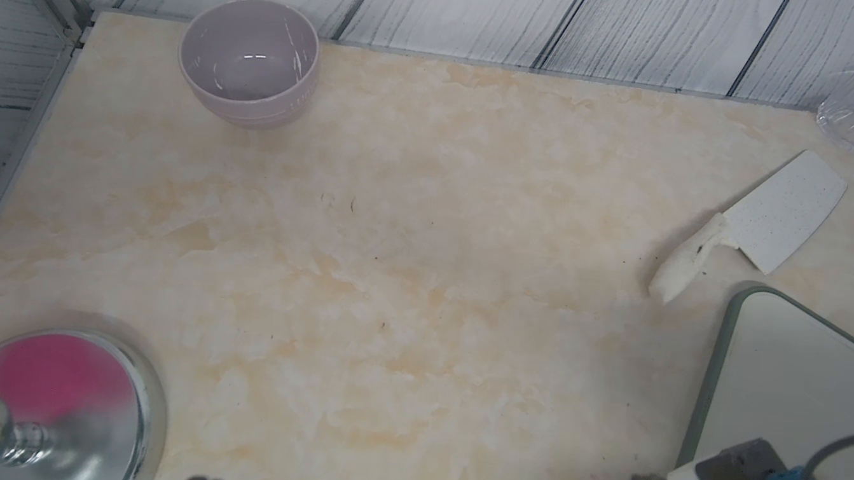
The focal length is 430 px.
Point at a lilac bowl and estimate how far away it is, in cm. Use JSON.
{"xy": [250, 44], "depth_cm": 40.1}
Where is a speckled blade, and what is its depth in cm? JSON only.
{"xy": [776, 217], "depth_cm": 43.0}
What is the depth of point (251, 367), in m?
0.316
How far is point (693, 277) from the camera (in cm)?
38.5
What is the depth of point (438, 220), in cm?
38.3
